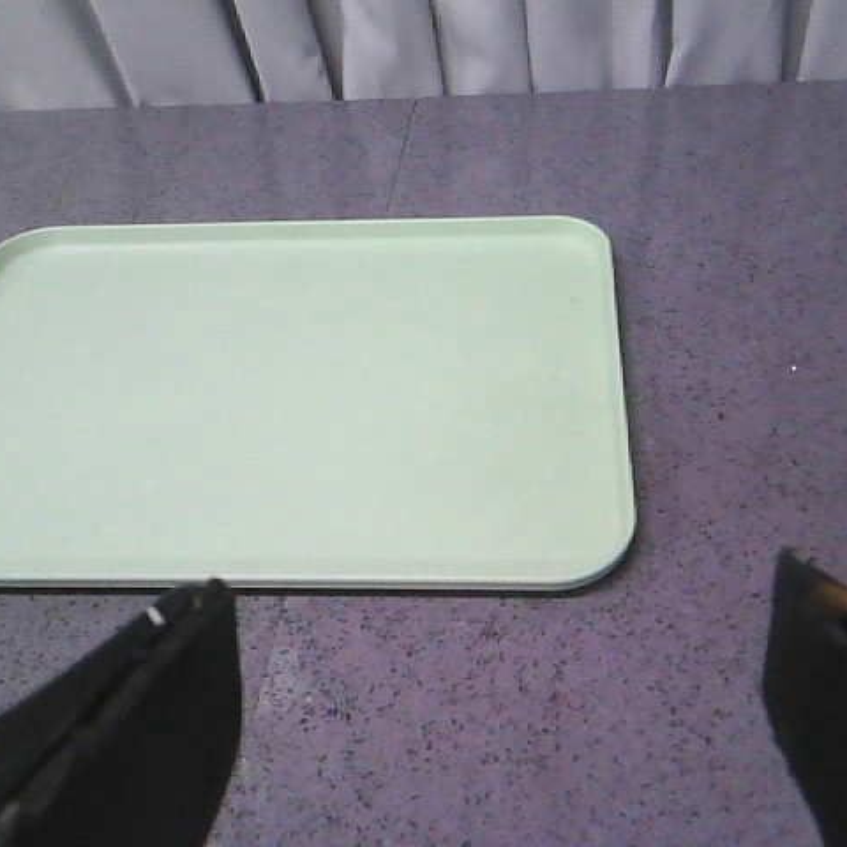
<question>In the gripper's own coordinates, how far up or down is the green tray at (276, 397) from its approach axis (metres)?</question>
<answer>0.078 down</answer>
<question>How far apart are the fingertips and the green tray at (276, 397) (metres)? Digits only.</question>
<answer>0.333</answer>
